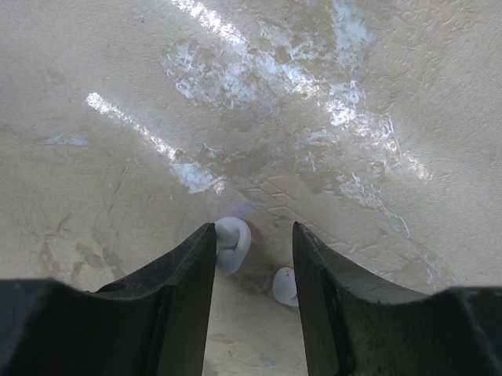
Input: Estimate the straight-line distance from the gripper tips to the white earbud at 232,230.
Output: ~0.6 in
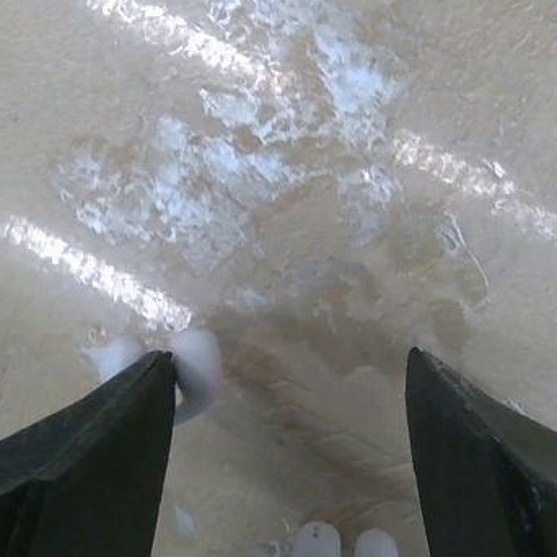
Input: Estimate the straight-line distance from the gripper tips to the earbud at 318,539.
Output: ~2.1 in
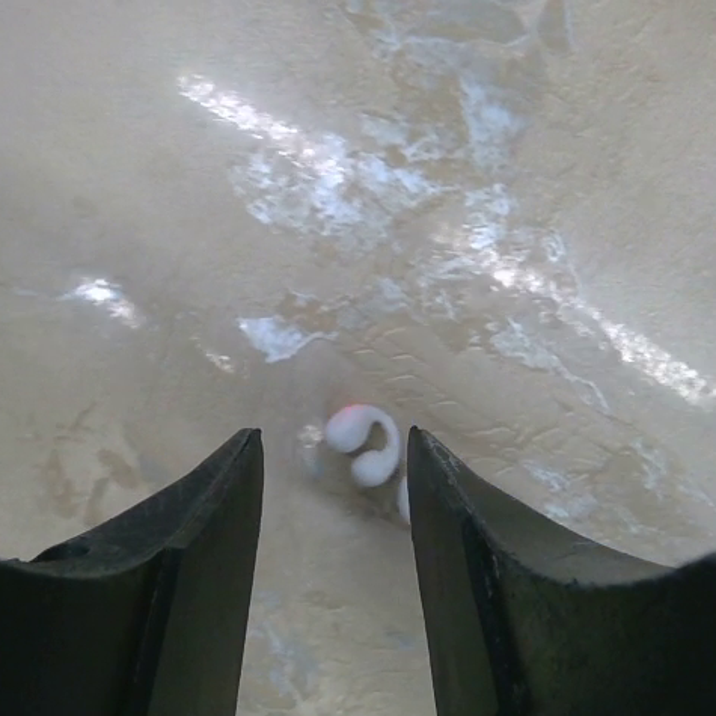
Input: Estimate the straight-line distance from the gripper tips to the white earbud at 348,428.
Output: ~2.0 in
